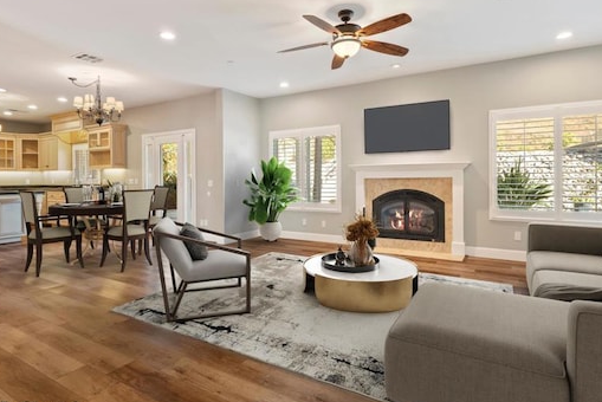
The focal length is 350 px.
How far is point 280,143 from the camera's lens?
7.14m

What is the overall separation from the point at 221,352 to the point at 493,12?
4043 millimetres

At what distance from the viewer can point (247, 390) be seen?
2093 mm

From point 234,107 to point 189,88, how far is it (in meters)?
0.89

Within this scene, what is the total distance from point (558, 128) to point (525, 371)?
14.4ft

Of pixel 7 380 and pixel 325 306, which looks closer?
pixel 7 380

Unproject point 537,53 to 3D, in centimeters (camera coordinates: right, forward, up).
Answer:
(329, 465, 205)

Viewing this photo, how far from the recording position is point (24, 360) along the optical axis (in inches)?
95.7

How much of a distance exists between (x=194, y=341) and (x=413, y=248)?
13.4ft

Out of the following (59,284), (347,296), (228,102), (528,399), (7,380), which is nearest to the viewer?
(528,399)

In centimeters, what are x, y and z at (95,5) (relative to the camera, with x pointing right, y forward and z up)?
(-198, 323, 189)

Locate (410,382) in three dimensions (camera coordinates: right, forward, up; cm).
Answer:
(56, 182, -92)

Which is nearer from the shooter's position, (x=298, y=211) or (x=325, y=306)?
(x=325, y=306)

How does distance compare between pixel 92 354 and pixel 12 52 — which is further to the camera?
pixel 12 52

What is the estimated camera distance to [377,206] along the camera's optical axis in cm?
607

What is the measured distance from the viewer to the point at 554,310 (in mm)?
2013

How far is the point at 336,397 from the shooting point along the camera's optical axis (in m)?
2.03

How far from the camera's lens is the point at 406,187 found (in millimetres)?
5789

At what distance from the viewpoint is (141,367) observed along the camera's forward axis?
234cm

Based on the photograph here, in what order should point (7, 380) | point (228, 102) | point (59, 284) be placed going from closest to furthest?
point (7, 380), point (59, 284), point (228, 102)

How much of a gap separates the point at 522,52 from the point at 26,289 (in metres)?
6.81

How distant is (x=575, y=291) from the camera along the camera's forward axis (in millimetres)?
2367

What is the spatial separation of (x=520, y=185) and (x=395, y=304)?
10.3 ft
